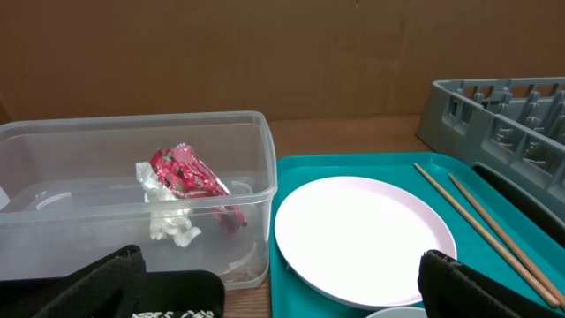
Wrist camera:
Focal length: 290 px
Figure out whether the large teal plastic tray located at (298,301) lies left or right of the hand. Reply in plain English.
right
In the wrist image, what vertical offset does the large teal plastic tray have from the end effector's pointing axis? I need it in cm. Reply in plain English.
About 15.4 cm down.
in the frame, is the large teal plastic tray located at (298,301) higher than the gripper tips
No.
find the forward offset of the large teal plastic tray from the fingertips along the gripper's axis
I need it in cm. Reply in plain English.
Estimated 10.3 cm.
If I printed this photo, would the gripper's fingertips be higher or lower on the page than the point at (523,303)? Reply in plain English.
The gripper's fingertips are higher in the photo.
